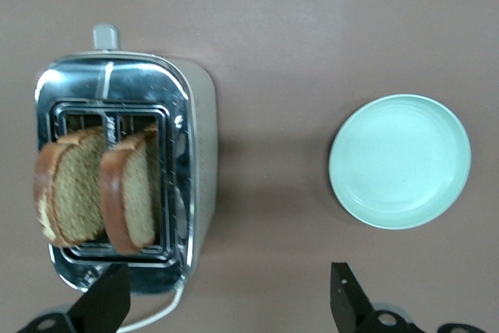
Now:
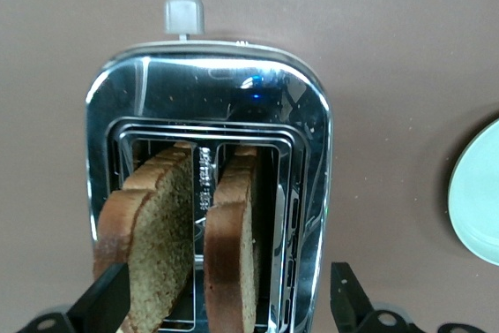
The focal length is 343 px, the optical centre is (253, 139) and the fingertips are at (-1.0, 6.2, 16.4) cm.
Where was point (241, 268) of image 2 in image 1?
[123, 184]
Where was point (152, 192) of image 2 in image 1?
[76, 145]
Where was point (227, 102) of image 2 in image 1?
[122, 88]
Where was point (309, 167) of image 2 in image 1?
[176, 128]
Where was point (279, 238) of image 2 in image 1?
[162, 177]
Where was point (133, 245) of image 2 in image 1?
[59, 173]
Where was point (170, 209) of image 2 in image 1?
[93, 162]
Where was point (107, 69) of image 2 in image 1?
[49, 69]
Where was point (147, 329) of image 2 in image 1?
[72, 236]
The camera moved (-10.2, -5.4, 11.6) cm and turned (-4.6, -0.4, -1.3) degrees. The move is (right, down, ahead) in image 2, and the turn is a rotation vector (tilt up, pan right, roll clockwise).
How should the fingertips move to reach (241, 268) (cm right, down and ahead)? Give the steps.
Match in image 1: (123, 184)
Lens distortion: small
Without the rotation = (123, 184) rotated by (4.6, 0.4, 1.3) degrees = (126, 153)
Shift in x = 126 - 241 = -115 px
Pixels from centre = 126 - 253 = -127 px
Depth = (focal length * move right - pixels from centre * move ahead) / shift = (343 * (-10.2) - (-127) * 11.6) / (-115) = (-3498.6 - (-1473.2)) / (-115) = -2025.4 / (-115) = 17.6 cm
Right of the camera = (x - centre x) * depth / focal length = (241 - 253) * 17.6 / 343 = -0.6 cm
Down from the camera = (y - centre y) * depth / focal length = (268 - 139) * 17.6 / 343 = 6.6 cm
Offset = (right, down, depth) - fingertips = (-0.6, 6.6, 17.6) - (-1.0, 6.2, 16.4) = (0.4, 0.4, 1.2) cm
If I closed now, would that point be between the fingertips? maybe
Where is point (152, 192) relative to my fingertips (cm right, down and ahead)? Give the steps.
Match in image 1: (76, 145)
Lens distortion: small
Without the rotation = (76, 145) rotated by (4.6, 0.4, 1.3) degrees = (79, 113)
Shift in y = 113 - 192 = -79 px
Pixels from centre = 113 - 139 = -26 px
Depth = (focal length * move down - pixels from centre * move ahead) / shift = (343 * (-5.4) - (-26) * 11.6) / (-79) = (-1852.2 - (-301.6)) / (-79) = -1550.6 / (-79) = 19.6 cm
Right of the camera = (x - centre x) * depth / focal length = (152 - 253) * 19.6 / 343 = -5.8 cm
Down from the camera = (y - centre y) * depth / focal length = (192 - 139) * 19.6 / 343 = 3.0 cm
Offset = (right, down, depth) - fingertips = (-5.8, 3.0, 19.6) - (-1.0, 6.2, 16.4) = (-4.8, -3.2, 3.2) cm
If I closed now, would that point be between the fingertips? no
